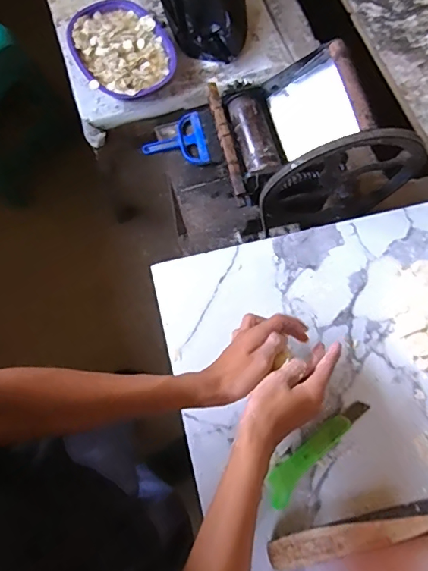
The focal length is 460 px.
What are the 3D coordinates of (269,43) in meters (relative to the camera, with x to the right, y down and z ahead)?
(0.142, -0.630, 1.143)

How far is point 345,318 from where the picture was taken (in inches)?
26.56

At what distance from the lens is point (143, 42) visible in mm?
1052

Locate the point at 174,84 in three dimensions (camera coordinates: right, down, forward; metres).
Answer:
(-0.099, -0.500, 1.086)

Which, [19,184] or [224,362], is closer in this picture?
[224,362]

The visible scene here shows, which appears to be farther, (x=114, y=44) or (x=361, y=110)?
(x=114, y=44)

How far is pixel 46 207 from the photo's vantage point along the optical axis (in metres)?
1.741

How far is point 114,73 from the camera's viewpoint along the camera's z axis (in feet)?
3.332

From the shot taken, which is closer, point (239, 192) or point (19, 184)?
point (239, 192)

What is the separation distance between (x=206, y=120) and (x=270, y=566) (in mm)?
844

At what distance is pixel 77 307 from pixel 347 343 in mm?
1439

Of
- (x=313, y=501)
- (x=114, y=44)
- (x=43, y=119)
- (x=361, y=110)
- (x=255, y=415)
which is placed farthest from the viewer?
(x=43, y=119)

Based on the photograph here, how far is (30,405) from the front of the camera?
420mm

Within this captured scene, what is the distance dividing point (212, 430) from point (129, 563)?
7.18 inches

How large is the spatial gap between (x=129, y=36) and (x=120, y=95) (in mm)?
169

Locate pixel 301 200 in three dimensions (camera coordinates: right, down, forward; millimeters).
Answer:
(146, -147, 772)

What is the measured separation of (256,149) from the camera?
745mm

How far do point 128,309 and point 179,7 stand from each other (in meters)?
1.138

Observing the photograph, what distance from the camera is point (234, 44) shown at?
107.1 cm

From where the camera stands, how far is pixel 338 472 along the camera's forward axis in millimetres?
611

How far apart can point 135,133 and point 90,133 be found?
119 millimetres

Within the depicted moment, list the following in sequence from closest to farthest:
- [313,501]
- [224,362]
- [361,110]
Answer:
[224,362] < [313,501] < [361,110]

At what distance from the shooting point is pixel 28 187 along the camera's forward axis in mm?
1702
